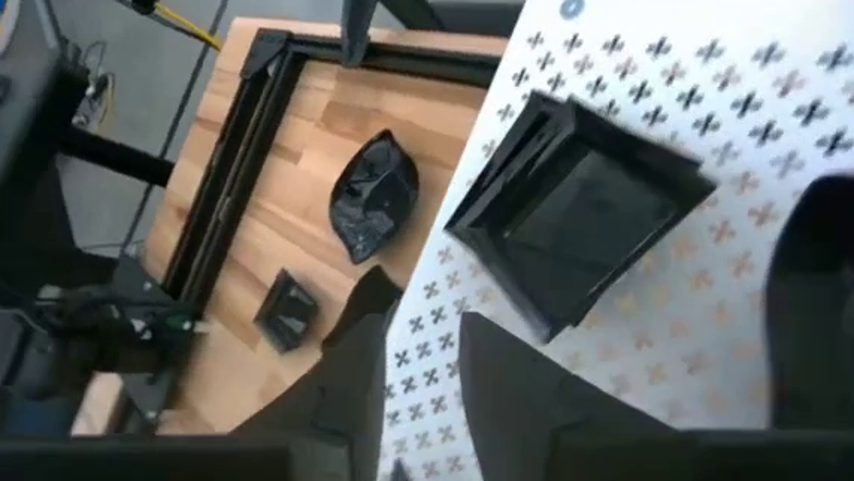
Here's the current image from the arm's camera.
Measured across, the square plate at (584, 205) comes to 64 mm.
